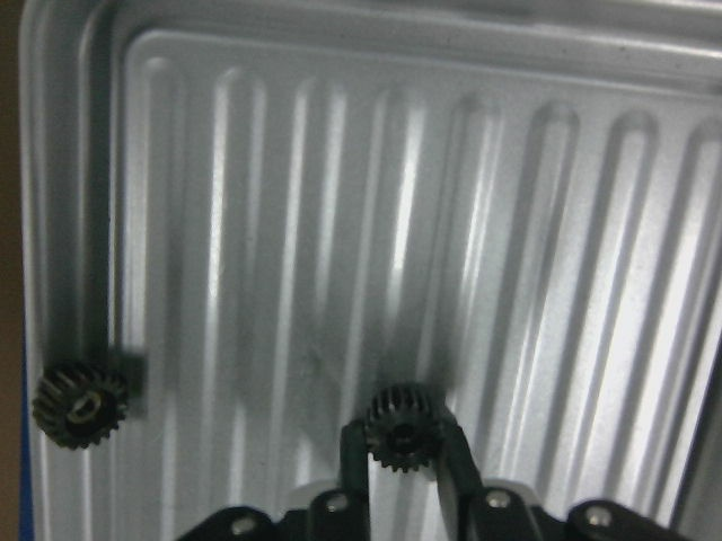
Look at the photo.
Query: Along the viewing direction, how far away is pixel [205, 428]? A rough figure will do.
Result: About 16 centimeters from the camera.
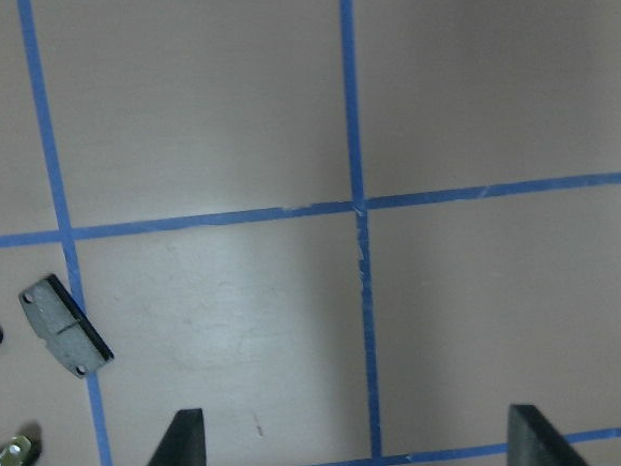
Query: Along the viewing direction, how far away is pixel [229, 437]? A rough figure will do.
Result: About 44 centimeters from the camera.
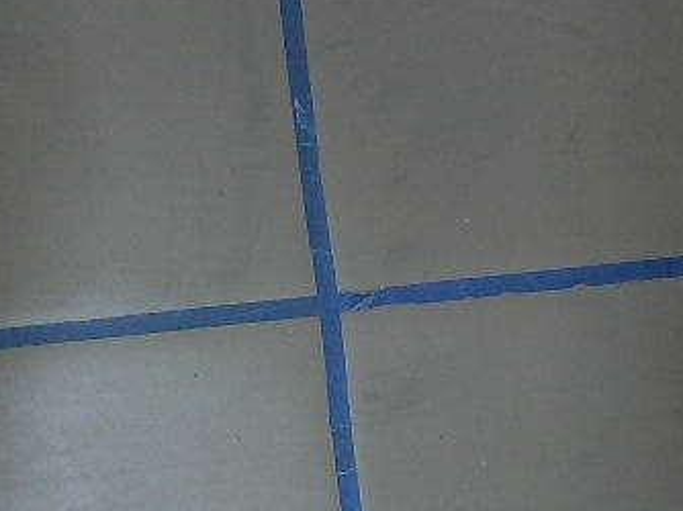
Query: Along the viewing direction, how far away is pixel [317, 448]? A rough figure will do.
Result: About 47 centimeters from the camera.
